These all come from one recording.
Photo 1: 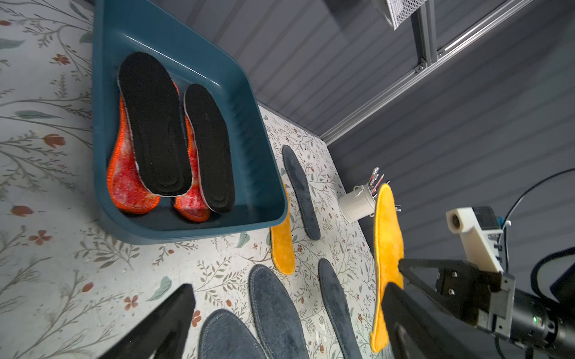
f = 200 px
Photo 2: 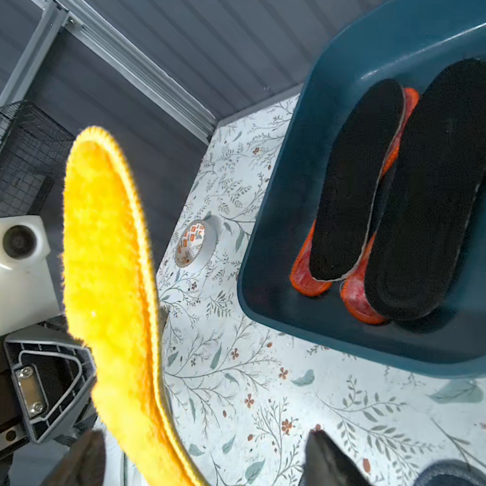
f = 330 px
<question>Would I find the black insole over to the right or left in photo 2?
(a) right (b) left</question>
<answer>a</answer>
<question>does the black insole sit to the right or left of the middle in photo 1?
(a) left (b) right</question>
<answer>a</answer>
